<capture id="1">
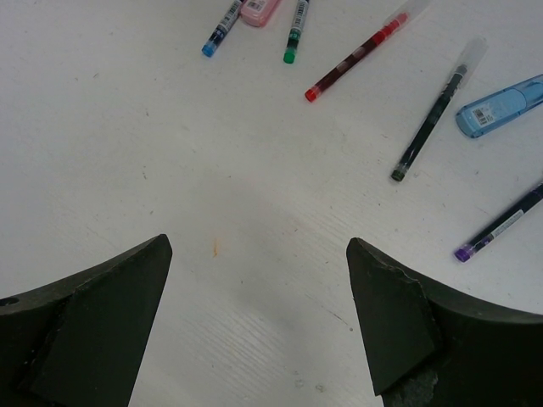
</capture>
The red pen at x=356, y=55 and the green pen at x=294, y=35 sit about 5.7 cm from each other.
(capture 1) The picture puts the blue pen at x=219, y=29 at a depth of 29.6 cm.
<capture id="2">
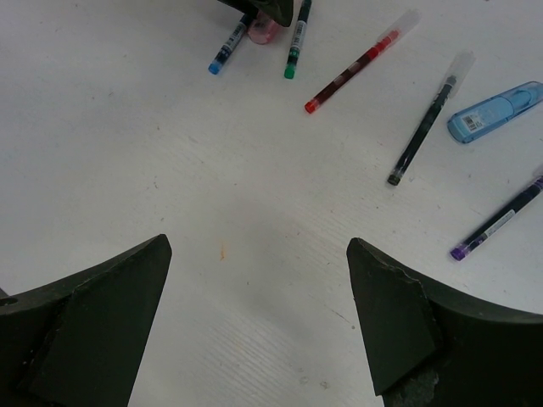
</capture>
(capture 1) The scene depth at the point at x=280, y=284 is 25.8 cm.
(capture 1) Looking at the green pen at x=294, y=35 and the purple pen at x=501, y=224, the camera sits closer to the purple pen.
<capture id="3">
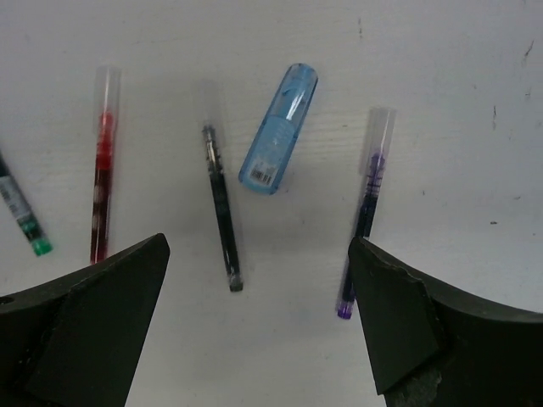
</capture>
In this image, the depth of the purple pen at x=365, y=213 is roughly 21.6 cm.
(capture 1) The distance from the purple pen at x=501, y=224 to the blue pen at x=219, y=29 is 28.3 cm.
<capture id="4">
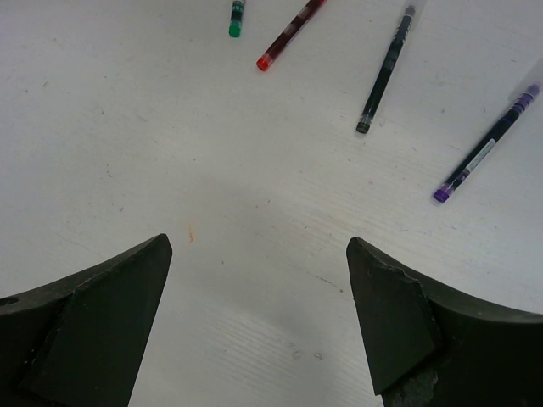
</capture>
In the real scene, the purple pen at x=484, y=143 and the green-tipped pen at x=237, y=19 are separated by 22.0 cm, point to point.
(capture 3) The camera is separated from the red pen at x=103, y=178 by 21.9 cm.
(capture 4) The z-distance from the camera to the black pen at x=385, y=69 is 25.8 cm.
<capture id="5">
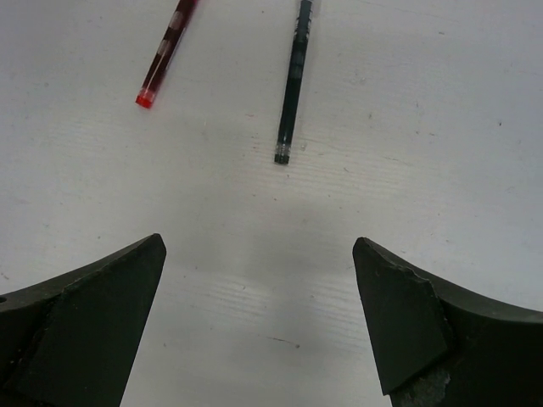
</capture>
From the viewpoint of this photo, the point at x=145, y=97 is 21.3 cm away.
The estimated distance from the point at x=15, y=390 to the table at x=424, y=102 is 23.2 cm.
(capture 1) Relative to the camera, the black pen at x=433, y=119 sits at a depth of 26.5 cm.
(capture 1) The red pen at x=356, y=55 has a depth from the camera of 28.0 cm.
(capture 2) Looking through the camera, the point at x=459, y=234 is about 26.6 cm away.
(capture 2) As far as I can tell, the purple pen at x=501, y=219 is 25.7 cm from the camera.
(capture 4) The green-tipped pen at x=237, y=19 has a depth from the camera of 28.1 cm.
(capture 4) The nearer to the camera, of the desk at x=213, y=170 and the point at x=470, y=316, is the point at x=470, y=316.
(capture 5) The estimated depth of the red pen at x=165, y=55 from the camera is 21.2 cm.
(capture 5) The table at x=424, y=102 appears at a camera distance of 21.0 cm.
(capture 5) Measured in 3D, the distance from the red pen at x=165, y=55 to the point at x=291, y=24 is 8.4 cm.
